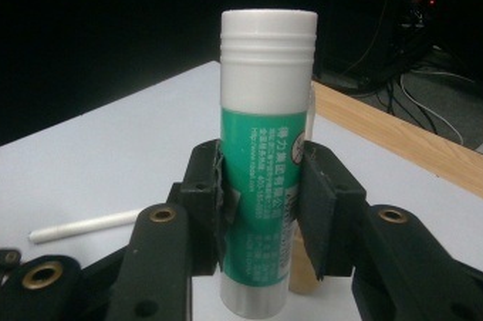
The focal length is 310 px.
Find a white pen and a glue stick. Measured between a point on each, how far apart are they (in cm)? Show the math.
White pen: at (56, 232), depth: about 29.2 cm
Glue stick: at (267, 36), depth: about 7.8 cm
Gap in the image plane: about 20.4 cm
Depth gap = 29.2 - 7.8 = 21.4 cm
Straight-line distance = sqrt(gap in the image plane^2 + depth gap^2) = sqrt(20.4^2 + 21.4^2) = 29.6 cm
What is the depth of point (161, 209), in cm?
7.2
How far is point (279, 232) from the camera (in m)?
0.098
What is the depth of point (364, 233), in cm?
7.0
